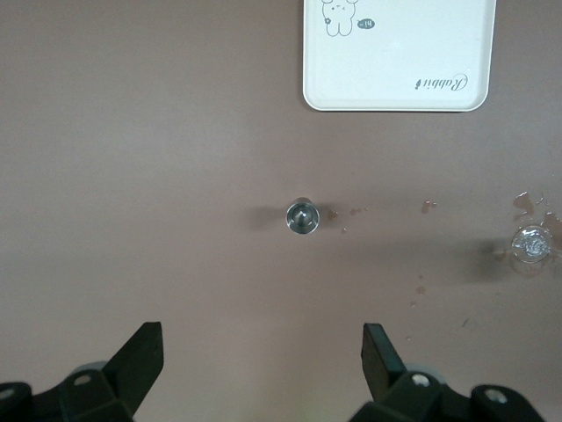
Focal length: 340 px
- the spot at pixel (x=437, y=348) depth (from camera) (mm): 644
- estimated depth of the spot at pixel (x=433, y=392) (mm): 99
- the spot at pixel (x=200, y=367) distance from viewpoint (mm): 654
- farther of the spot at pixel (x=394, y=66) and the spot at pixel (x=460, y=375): spot at pixel (x=460, y=375)
